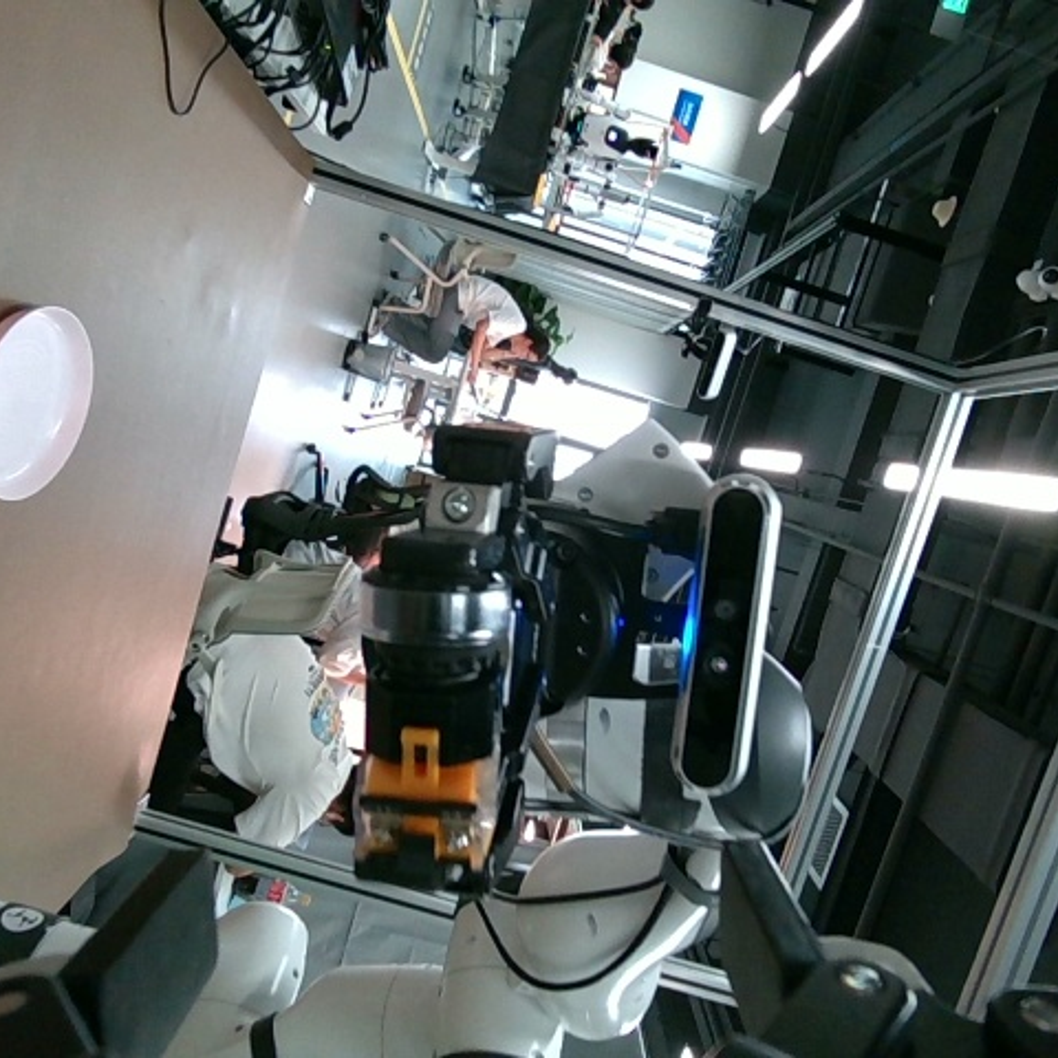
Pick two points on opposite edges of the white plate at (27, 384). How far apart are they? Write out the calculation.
Real size ≈ 17.5 cm
Opposite edges: (0, 496), (47, 308)
Apparent size = sqrt((47 - 0)^2 + (496 - 308)^2) = 194 px
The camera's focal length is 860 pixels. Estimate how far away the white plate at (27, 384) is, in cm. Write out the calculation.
Distance from the camera = focal length * real size / apparent size = 860 * 17.5 / 194 = 77.6 cm
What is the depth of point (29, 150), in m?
0.696
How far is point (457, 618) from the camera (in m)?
0.197
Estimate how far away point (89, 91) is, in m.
0.753
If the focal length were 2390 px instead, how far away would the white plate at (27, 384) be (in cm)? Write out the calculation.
Distance from the camera = focal length * real size / apparent size = 2390 * 17.5 / 194 = 215.6 cm
